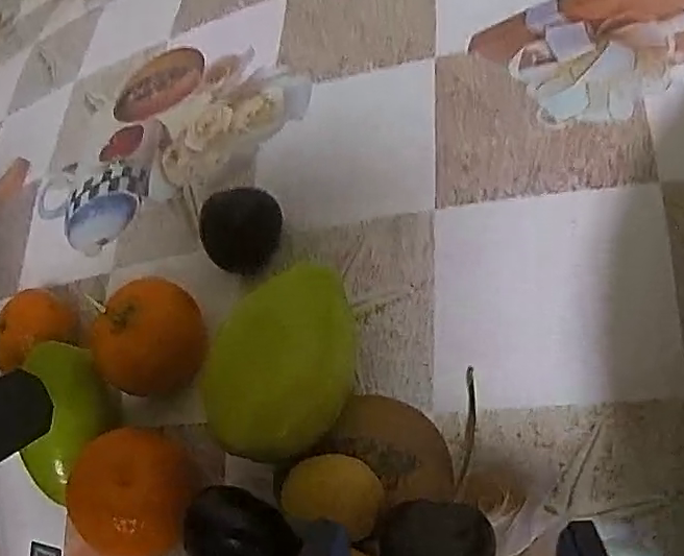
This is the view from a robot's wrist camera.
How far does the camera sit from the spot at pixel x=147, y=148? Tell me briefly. It's about 0.258 m away.
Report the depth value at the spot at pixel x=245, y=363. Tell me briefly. 0.154 m or so.
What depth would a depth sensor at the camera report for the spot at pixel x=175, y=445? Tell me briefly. Around 0.177 m.
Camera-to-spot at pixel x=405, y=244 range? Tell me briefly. Around 0.187 m.
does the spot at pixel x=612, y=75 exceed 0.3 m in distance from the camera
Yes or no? no
